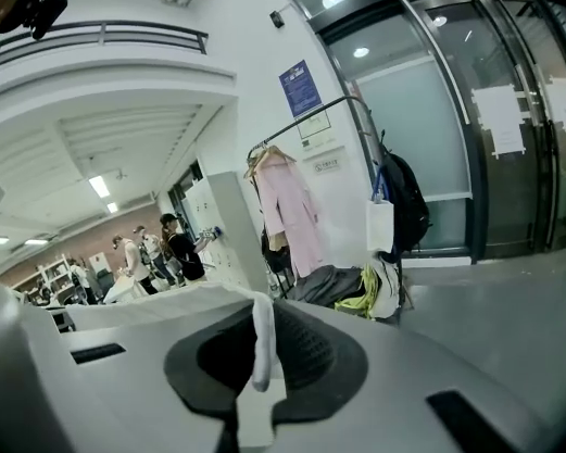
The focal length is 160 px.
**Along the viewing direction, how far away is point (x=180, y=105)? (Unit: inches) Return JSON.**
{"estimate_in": 67.2}

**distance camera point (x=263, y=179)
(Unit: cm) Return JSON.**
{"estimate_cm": 111.0}

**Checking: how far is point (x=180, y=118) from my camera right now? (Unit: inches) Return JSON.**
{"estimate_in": 79.6}

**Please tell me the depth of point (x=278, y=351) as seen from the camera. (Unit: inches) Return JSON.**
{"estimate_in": 3.7}

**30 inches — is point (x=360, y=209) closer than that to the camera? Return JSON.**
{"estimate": false}

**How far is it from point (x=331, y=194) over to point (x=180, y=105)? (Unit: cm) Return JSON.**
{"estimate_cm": 233.1}

